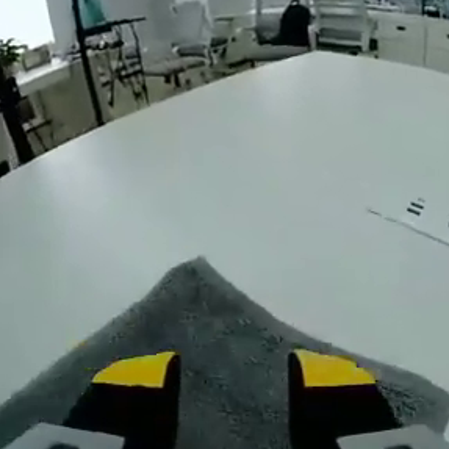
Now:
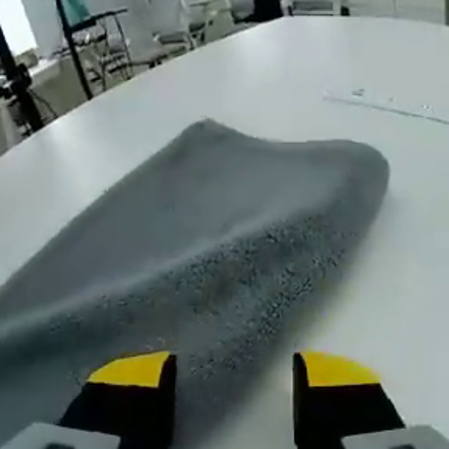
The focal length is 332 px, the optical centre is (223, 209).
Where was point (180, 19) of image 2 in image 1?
[203, 32]
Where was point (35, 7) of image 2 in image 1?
[56, 0]
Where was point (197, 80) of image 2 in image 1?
[203, 138]
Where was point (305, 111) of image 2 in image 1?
[342, 238]
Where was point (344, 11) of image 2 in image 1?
[373, 45]
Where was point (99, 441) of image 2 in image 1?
on the gripper
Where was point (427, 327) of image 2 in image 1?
out of view
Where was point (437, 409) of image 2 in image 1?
out of view
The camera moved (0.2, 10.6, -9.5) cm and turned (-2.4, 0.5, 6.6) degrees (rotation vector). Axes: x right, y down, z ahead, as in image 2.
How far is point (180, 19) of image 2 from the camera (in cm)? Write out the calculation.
In image 1: (203, 32)
Lens distortion: too large to triangulate
Depth by eye: about 290.6 cm
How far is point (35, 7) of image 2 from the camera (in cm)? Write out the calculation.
In image 1: (56, 0)
Lens distortion: too large to triangulate
Depth by eye: about 340.2 cm
